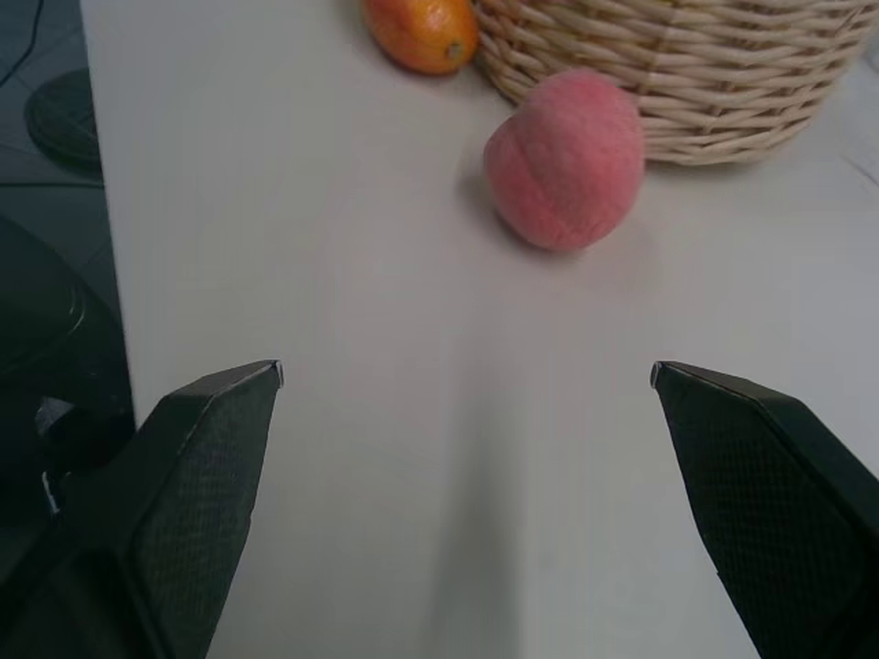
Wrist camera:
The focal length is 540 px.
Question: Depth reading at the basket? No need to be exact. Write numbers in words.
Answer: nine inches

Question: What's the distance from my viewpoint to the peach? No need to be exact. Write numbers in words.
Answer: eight inches

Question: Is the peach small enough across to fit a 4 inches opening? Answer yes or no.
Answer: yes

